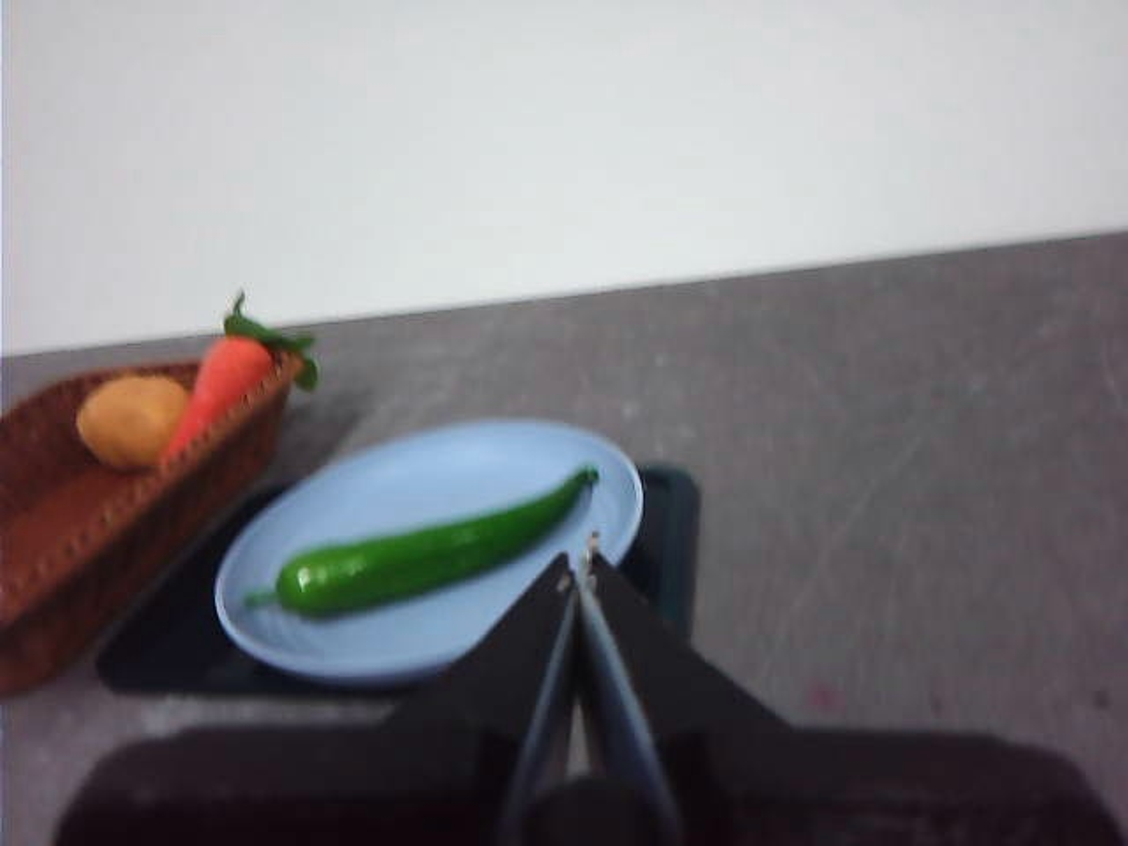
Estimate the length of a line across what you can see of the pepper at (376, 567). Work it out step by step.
Real size ≈ 15.5 cm
Opposite edges: (252, 605), (569, 509)
Apparent size = sqrt((569 - 252)^2 + (605 - 509)^2) = 331 px
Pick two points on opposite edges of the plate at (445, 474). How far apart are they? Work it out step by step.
Real size ≈ 20.0 cm
Opposite edges: (245, 650), (602, 437)
Apparent size = sqrt((602 - 245)^2 + (650 - 437)^2) = 416 px
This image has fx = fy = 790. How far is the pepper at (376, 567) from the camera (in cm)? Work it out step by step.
Depth = focal length * real size / apparent size = 790 * 15.5 / 331 = 37.0 cm
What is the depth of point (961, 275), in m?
0.649
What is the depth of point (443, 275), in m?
0.790
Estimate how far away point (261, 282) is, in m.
0.819
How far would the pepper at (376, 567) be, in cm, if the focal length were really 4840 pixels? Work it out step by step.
Depth = focal length * real size / apparent size = 4840 * 15.5 / 331 = 226.6 cm
